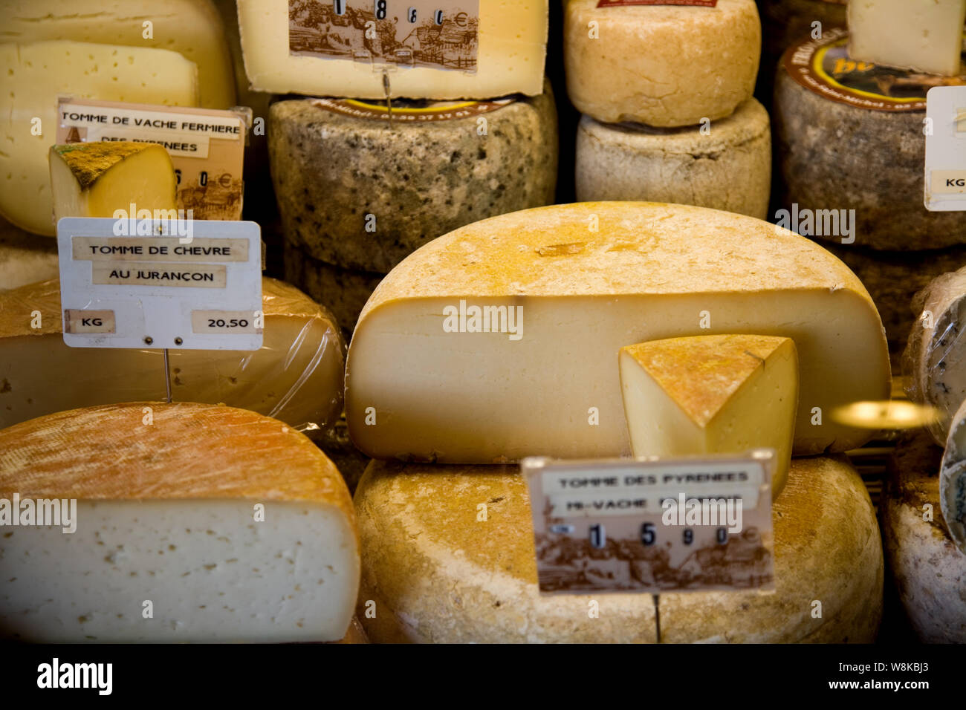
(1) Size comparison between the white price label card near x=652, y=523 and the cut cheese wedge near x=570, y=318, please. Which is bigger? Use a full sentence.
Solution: In reality, between the white price label card near x=652, y=523 and the cut cheese wedge near x=570, y=318, the bigger object is the cut cheese wedge.
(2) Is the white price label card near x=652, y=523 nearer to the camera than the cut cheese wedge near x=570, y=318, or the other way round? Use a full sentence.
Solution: Of the white price label card near x=652, y=523 and the cut cheese wedge near x=570, y=318, the one nearer the lens is the white price label card.
